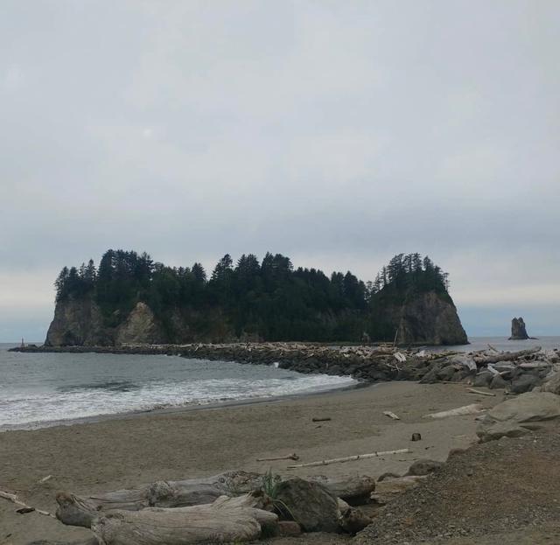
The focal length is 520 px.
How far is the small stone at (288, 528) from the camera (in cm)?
518.8
